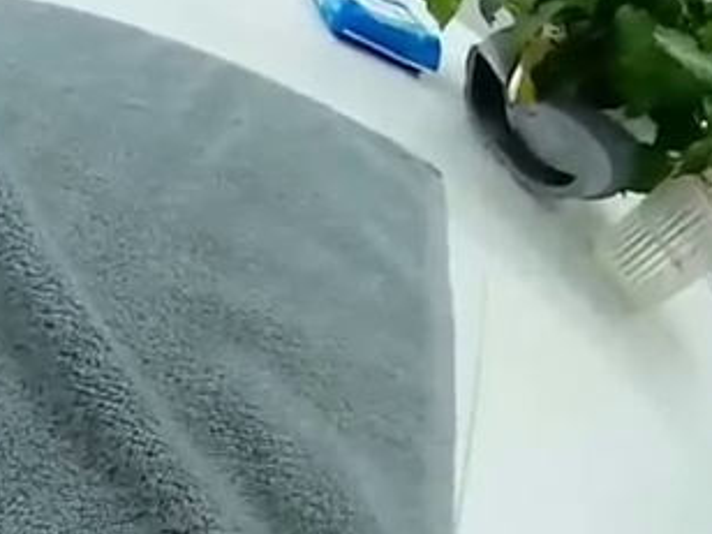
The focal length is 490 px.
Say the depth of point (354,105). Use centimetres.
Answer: I'd say 32.6 cm.
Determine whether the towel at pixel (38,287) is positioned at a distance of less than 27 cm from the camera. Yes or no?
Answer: Yes
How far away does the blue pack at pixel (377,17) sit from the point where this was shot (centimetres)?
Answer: Roughly 41.6 cm.
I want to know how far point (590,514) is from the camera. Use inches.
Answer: 7.7 in.
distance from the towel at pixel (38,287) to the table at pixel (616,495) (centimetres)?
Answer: Roughly 27.9 cm in a straight line.
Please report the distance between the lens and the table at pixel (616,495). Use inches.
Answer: I'd estimate 8.6 in.
